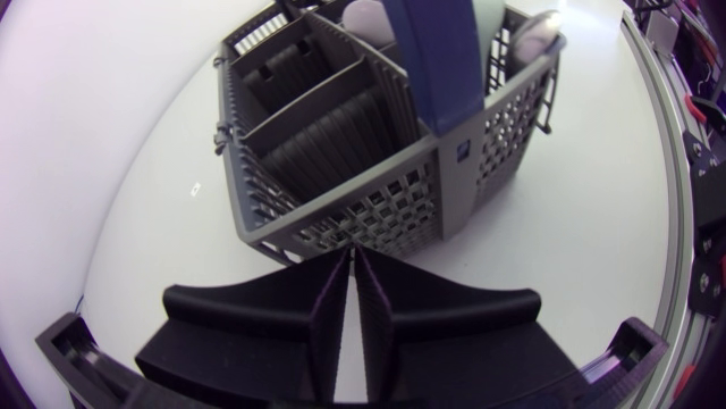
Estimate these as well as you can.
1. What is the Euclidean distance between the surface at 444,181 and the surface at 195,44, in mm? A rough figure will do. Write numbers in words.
Seven hundred twelve millimetres.
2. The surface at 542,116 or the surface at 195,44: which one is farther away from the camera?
The surface at 195,44.
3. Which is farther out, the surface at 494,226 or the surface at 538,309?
The surface at 494,226.
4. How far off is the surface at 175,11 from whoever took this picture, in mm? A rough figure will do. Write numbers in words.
Four hundred twenty millimetres.
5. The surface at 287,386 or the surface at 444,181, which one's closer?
The surface at 287,386.
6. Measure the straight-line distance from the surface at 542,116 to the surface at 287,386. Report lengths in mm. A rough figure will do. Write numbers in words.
Two hundred forty-nine millimetres.
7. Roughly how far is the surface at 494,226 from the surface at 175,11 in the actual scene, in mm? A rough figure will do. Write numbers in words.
Seven hundred sixty-two millimetres.
